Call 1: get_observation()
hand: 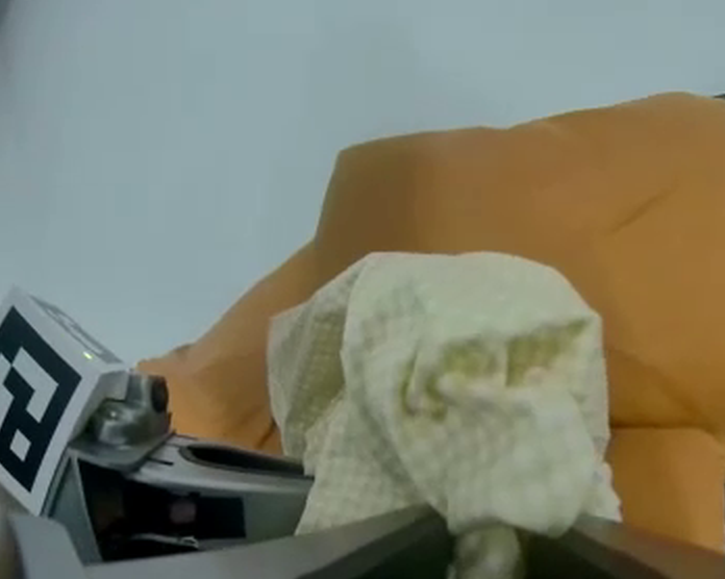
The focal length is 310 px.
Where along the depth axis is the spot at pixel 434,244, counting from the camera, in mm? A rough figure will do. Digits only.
249

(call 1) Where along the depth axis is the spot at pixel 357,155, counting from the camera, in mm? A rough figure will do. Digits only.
378

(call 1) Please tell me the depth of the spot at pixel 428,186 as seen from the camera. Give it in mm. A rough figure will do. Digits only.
286

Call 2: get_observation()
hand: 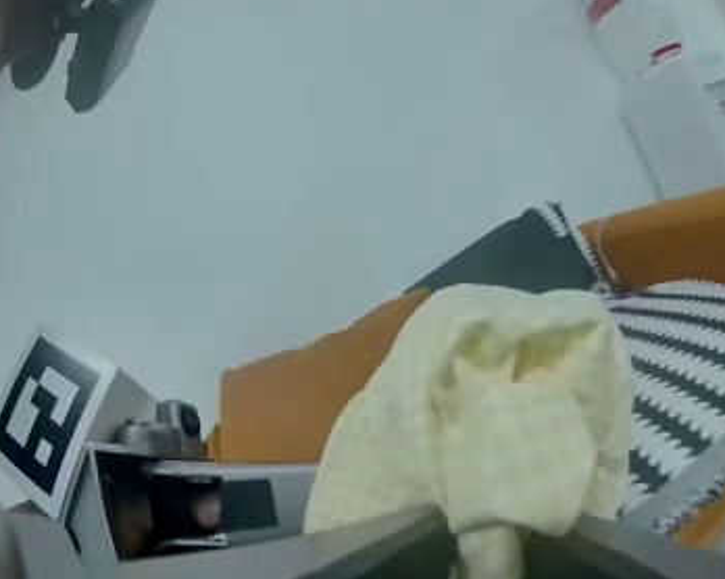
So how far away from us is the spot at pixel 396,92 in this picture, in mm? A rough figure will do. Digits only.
805

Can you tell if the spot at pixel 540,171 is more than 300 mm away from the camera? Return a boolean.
true

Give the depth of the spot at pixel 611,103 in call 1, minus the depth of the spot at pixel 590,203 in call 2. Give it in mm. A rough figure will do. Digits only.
-425

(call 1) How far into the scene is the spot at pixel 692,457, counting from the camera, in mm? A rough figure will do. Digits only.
90

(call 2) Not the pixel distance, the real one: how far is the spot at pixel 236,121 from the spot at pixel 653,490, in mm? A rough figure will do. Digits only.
1106

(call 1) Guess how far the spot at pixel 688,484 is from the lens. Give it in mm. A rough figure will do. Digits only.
81

